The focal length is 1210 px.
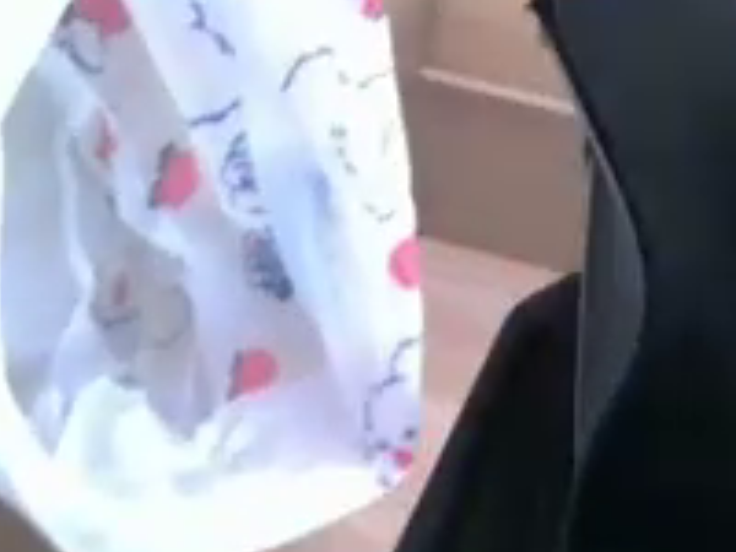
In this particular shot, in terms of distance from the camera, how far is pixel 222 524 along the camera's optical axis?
54.7cm

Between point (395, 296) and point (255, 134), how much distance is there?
0.090 m

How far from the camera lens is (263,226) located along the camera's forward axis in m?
0.578

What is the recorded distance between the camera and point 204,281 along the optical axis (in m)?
0.599

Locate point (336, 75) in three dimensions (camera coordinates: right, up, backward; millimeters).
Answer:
(-9, 76, -482)

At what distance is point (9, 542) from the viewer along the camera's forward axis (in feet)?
1.876

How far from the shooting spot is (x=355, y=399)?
59.3 centimetres

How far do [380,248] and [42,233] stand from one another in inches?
5.31

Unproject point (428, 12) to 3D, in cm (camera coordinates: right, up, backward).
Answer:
(4.8, 18.9, -90.4)

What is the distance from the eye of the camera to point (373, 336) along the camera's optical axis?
57.1 centimetres

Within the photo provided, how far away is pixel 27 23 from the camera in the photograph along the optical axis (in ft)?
1.226

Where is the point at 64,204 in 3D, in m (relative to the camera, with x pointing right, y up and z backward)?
(-0.121, 0.029, -0.555)

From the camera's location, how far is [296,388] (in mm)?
605

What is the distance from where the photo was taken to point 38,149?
0.528 metres
